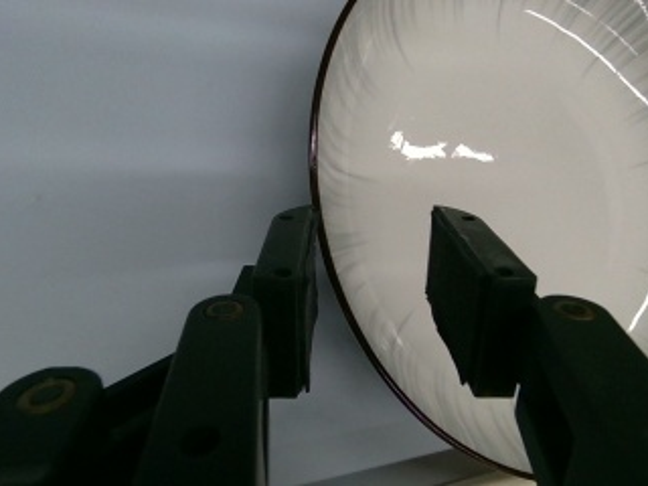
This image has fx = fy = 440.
Input: Which is at less depth: the point at (462, 134) or the point at (5, 351)?
Output: the point at (5, 351)
Input: Where along the depth axis is the point at (580, 448), counting from the camera in centimetres?
Output: 5.3 centimeters
Input: Measure how far the point at (351, 355) and the point at (610, 343) are from each other. Give it in centimetres.
Output: 8.5 centimeters
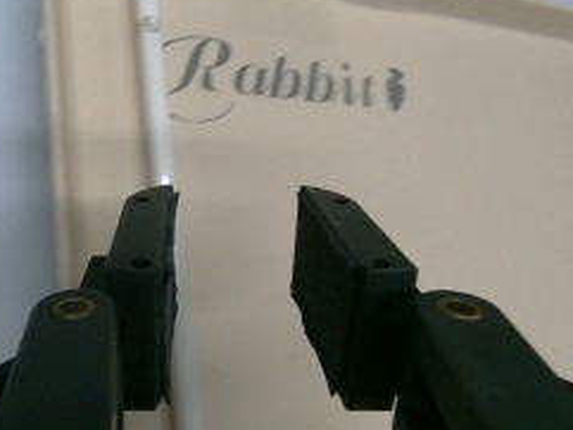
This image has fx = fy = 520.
Input: Which is at less depth: the point at (403, 150) or the point at (414, 34)?
Output: the point at (403, 150)
Input: Where along the depth axis is the point at (203, 248), counting from the camera in centimetres?
Output: 13.4 centimeters
Input: Measure how far the point at (203, 248) and the point at (414, 34) are from each other. Give it in centimetres.
Output: 13.6 centimeters
